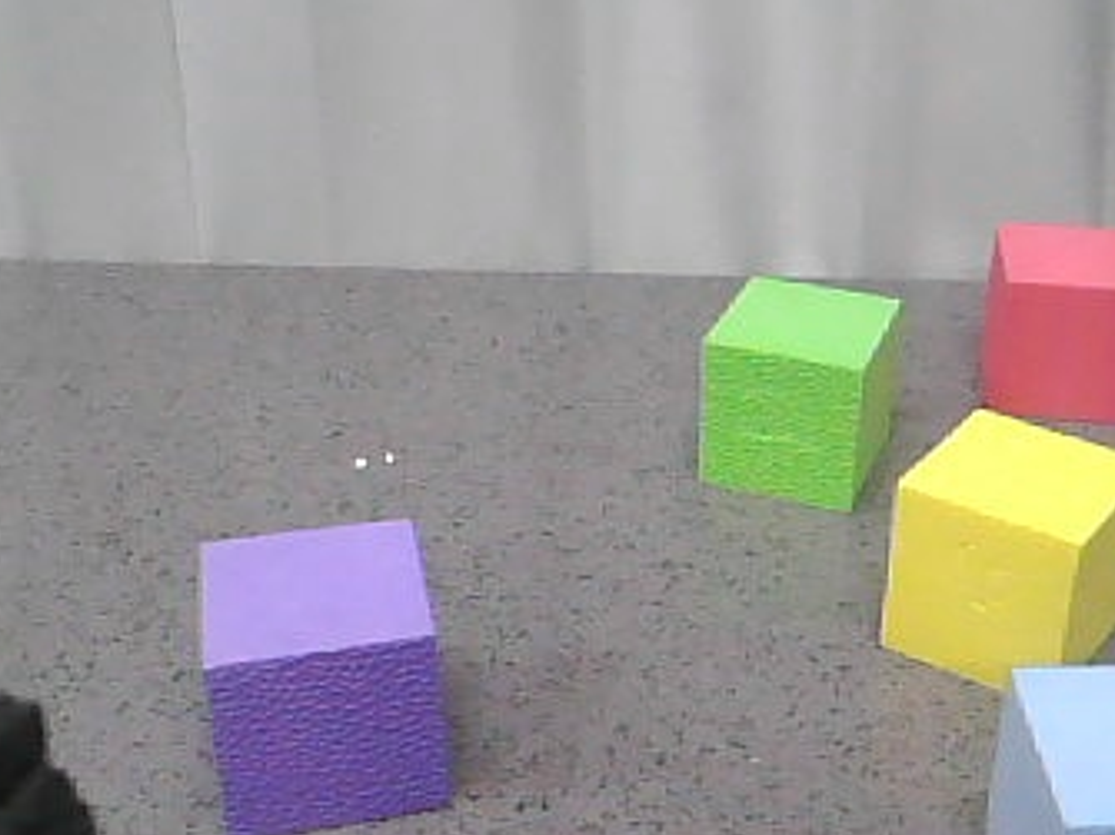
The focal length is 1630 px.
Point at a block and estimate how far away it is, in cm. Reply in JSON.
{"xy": [317, 617], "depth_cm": 43.2}
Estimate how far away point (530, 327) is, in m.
0.720
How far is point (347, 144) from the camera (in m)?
0.738
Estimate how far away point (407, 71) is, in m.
0.722
